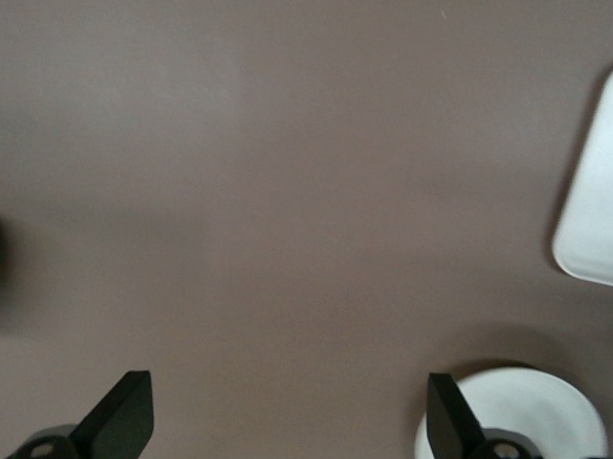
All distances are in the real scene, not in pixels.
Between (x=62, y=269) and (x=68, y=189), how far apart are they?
9.1 centimetres

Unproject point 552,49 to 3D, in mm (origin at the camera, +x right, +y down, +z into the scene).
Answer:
(236, -173, 439)

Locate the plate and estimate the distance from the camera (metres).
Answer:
[532,411], 0.508 metres

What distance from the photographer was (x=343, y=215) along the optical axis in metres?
0.489

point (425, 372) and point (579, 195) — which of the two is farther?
point (425, 372)

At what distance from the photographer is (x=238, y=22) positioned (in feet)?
1.501

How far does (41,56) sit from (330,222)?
13.45 inches

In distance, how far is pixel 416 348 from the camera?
51.2cm

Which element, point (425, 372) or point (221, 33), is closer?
point (221, 33)

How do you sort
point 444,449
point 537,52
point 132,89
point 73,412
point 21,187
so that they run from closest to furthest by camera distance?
1. point 444,449
2. point 537,52
3. point 132,89
4. point 21,187
5. point 73,412

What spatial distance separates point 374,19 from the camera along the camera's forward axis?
1.466 feet

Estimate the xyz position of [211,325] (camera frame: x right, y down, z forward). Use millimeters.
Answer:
(-106, 108, 526)

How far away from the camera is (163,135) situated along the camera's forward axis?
1.597 feet

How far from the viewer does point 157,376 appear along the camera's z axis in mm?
545

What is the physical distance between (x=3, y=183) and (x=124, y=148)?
5.71 inches

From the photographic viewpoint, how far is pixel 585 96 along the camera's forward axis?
17.53 inches

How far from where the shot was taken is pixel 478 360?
0.510m

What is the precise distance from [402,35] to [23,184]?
0.428 m
